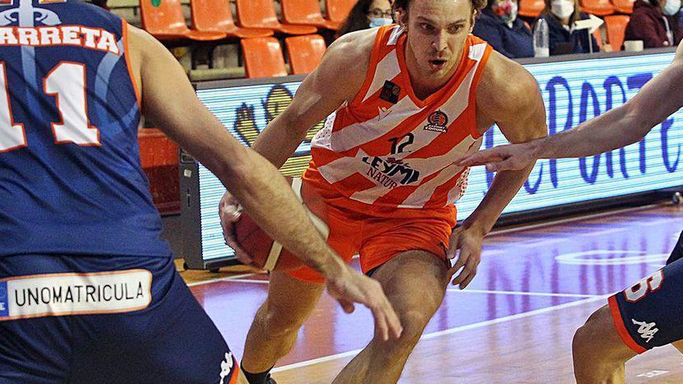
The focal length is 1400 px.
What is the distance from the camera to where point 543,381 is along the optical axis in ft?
20.1

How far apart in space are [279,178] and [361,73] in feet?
4.48

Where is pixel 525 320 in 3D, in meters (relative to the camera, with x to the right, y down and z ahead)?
(0.99, 0.70, 7.57)

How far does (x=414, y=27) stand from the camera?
451cm

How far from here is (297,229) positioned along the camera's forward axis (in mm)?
3301

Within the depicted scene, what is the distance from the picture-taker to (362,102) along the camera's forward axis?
15.3ft

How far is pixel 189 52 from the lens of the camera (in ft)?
41.5

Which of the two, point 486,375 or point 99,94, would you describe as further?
point 486,375

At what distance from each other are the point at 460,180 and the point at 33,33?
2.14m

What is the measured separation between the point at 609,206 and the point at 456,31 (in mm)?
8072

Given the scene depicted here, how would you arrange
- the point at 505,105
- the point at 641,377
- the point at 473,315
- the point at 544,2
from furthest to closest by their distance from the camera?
1. the point at 544,2
2. the point at 473,315
3. the point at 641,377
4. the point at 505,105

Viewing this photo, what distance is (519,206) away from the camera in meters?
11.2

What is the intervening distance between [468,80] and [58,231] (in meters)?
1.90

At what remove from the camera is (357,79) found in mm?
4602

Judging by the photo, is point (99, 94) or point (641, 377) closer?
point (99, 94)

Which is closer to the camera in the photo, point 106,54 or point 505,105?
point 106,54

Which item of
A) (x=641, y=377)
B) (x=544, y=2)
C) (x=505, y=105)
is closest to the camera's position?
(x=505, y=105)

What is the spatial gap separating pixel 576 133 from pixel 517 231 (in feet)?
21.8

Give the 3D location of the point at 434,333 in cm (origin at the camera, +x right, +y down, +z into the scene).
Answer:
(49, 74, 732)

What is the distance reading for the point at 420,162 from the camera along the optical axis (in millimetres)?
4704

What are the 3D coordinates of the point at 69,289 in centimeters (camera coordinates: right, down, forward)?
(-58, 21, 301)

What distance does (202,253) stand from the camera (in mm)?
9421

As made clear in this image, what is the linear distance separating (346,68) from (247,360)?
1.26 metres
